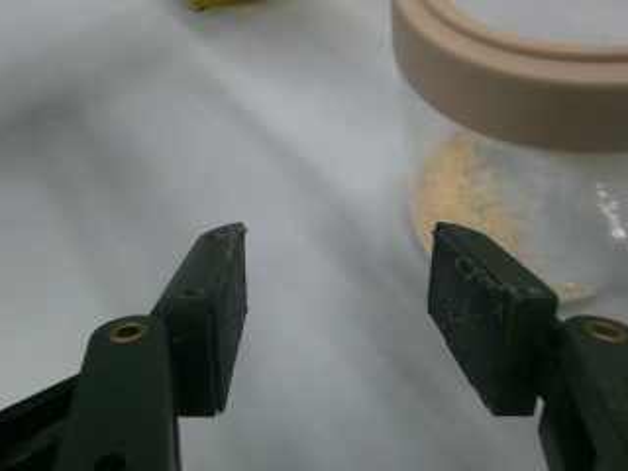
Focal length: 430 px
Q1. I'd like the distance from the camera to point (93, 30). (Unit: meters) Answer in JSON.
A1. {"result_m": 0.309}

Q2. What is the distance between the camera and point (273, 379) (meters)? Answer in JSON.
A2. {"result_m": 0.146}

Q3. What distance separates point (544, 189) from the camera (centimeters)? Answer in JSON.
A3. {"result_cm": 15.9}

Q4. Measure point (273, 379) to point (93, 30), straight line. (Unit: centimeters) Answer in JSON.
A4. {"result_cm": 29.9}

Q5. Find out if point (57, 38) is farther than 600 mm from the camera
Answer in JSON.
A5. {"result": false}

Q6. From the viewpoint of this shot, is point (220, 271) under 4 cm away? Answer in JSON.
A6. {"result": false}

